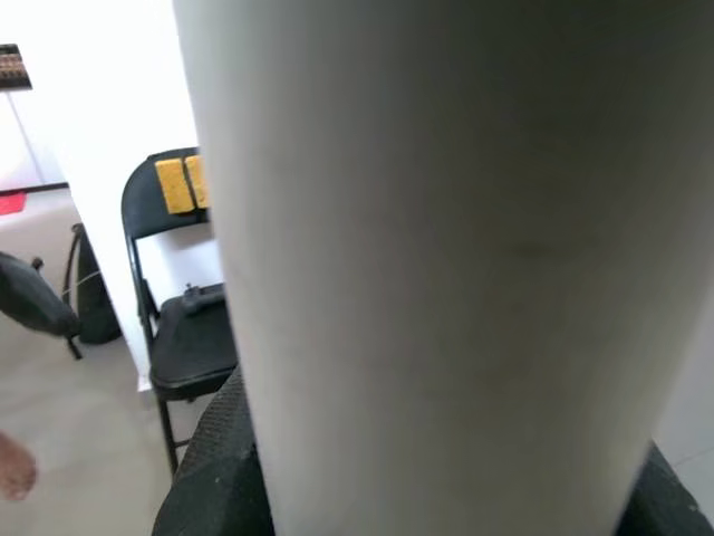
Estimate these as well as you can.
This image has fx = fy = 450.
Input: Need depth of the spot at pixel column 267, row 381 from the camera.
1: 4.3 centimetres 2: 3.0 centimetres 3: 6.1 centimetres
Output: 3
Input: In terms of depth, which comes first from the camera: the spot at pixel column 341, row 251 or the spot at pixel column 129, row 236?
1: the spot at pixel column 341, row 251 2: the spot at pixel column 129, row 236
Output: 1
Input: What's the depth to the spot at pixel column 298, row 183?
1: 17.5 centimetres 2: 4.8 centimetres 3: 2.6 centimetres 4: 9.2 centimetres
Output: 2
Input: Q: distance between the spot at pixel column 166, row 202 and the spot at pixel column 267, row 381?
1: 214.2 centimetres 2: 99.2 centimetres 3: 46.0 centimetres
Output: 2
